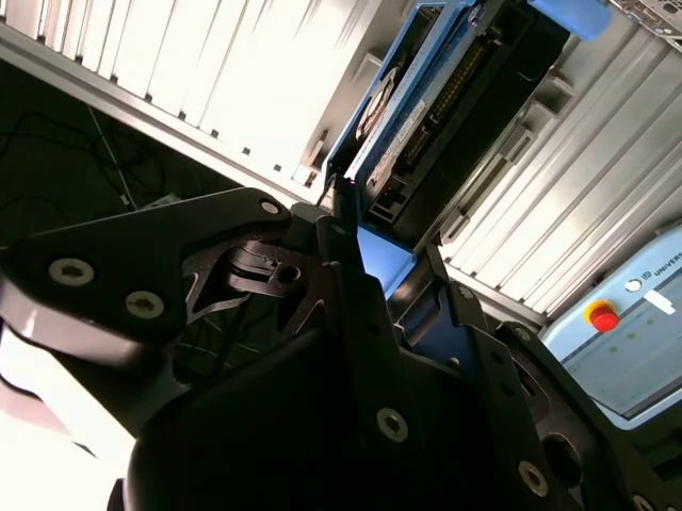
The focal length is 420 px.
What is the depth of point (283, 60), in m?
0.43
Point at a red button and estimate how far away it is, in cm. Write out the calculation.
Location: (604, 319)
Edge pixels: (595, 309), (613, 328)
Size in pixels = √((613 − 595)² + (328 − 309)²) = 26 px
Physical size ≈ 3.0 cm
Distance = focal length × physical size ÷ size in pixels = 420 × 3.0 ÷ 26 = 48.5 cm
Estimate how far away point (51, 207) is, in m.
1.42
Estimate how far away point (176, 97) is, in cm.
45.4
